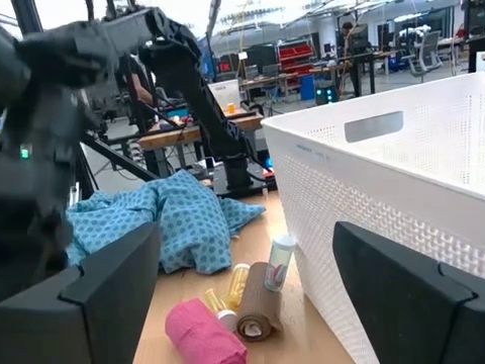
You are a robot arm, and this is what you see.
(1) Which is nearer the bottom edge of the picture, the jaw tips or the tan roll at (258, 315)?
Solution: the tan roll at (258, 315)
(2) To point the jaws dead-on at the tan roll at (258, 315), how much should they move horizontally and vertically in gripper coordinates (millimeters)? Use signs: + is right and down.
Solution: 28, 192
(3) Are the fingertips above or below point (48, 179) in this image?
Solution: below
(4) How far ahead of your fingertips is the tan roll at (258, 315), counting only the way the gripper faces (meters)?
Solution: 0.169
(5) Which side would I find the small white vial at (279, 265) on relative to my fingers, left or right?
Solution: right
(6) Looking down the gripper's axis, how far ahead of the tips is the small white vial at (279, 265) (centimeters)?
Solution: 19.8
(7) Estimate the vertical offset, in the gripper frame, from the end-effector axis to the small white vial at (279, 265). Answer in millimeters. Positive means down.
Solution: 150
